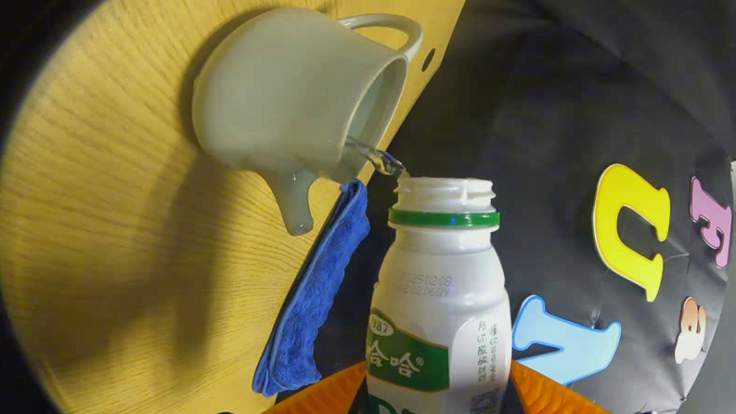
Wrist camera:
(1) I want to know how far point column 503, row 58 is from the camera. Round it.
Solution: 21 in from the camera.
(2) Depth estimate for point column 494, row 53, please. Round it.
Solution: Its depth is about 22 in.
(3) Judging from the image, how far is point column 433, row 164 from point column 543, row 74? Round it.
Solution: About 15 in apart.
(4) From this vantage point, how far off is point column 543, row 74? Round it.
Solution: The camera is 21 in from point column 543, row 74.
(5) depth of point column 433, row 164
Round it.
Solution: Roughly 22 in from the viewpoint.
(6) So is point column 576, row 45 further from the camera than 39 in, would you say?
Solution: no
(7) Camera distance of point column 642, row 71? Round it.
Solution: Close to 18 in.
